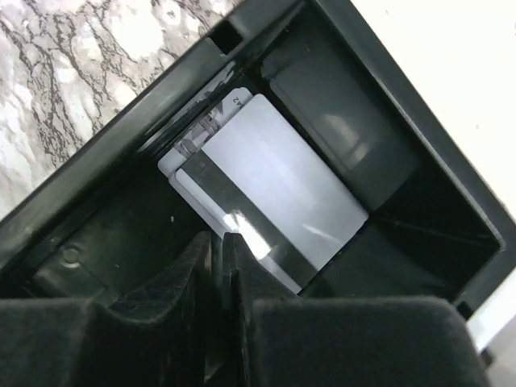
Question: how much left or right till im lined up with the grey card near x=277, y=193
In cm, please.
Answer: right: 2.8 centimeters

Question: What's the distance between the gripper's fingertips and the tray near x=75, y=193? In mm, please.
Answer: around 73 millimeters

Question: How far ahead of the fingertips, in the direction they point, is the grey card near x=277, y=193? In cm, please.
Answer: around 3.0 centimeters

